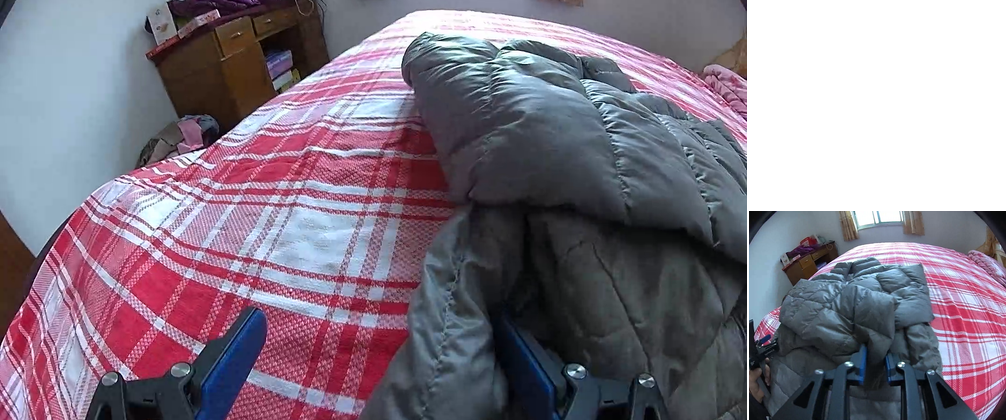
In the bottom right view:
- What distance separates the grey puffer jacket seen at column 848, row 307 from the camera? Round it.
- About 13 cm.
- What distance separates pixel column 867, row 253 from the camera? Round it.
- About 57 cm.
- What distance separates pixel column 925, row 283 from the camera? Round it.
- About 18 cm.
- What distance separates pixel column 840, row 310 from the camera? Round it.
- About 14 cm.
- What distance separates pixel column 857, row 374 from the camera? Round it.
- About 7 cm.
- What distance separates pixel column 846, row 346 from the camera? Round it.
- About 12 cm.
